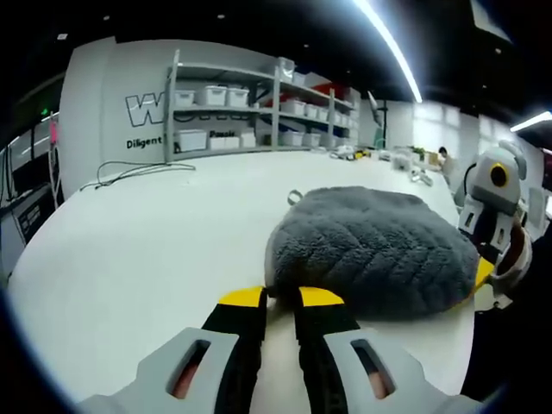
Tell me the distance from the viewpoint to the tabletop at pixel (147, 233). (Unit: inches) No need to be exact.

Somewhere near 8in.

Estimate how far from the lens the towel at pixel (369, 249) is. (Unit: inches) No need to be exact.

It's 4in away.

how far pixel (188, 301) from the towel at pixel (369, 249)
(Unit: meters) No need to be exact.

That's roughly 0.15m.

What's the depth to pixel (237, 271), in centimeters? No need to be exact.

I'd estimate 17cm.

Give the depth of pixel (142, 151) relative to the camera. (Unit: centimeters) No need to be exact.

Maybe 193cm.

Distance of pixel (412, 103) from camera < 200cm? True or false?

false

